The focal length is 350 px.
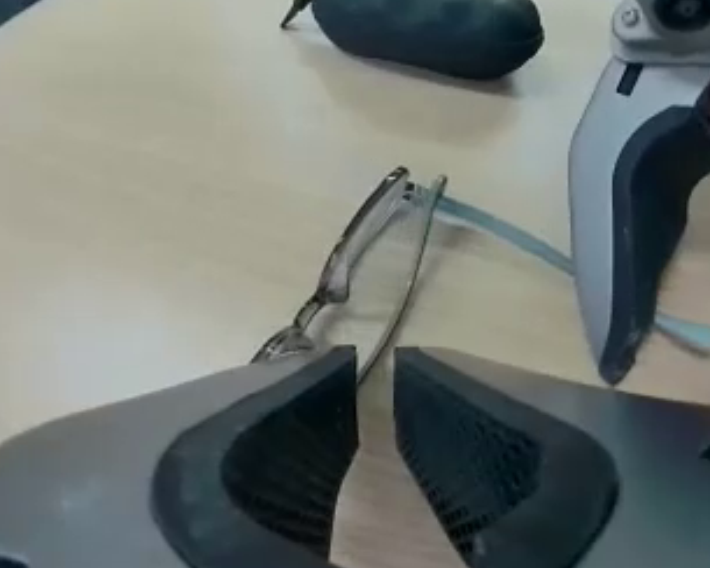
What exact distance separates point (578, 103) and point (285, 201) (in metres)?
0.209

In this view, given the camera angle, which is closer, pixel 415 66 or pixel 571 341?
pixel 571 341

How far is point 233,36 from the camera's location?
246 mm

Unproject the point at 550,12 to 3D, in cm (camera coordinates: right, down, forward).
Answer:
(21.0, -27.2, 26.3)

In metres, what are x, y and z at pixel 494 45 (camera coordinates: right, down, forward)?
(0.087, -0.141, 0.171)

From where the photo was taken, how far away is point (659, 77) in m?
0.076

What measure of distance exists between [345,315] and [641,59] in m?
0.141

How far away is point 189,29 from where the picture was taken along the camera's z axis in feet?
0.850

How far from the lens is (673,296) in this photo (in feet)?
0.445

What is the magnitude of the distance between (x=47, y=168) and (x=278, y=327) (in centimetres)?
19.4

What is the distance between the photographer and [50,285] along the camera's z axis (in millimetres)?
147

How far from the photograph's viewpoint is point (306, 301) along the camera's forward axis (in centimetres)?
14.4

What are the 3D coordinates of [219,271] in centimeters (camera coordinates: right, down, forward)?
(-5.9, -0.4, 15.1)

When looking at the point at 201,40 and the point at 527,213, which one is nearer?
the point at 527,213

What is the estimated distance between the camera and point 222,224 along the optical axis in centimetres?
16.2

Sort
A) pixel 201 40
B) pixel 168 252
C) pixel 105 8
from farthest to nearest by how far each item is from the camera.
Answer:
pixel 105 8 → pixel 201 40 → pixel 168 252

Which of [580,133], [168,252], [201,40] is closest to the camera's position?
[580,133]

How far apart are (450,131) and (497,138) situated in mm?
28

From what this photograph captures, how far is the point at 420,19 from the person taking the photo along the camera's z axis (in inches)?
6.88

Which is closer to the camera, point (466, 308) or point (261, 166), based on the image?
point (466, 308)

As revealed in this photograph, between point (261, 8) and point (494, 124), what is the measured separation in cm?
26.8

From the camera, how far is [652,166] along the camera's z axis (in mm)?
92

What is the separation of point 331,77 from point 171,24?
0.709 ft
